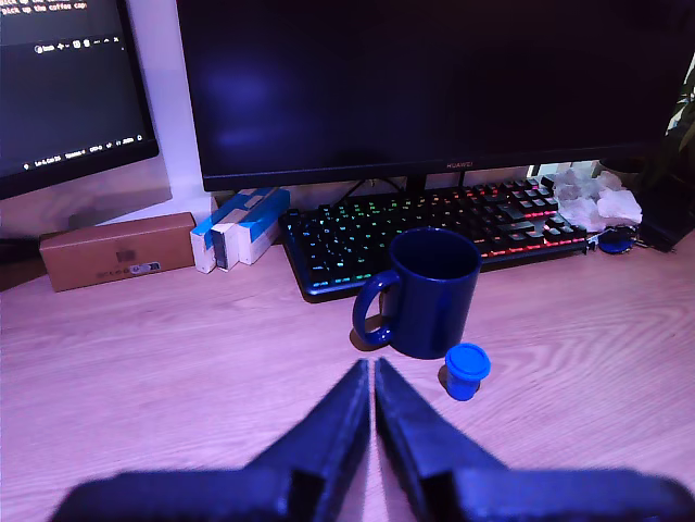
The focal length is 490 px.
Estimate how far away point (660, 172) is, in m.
0.690
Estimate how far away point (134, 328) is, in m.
0.471
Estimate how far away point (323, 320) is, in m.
0.492
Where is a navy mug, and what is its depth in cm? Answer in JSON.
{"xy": [428, 285], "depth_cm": 40.5}
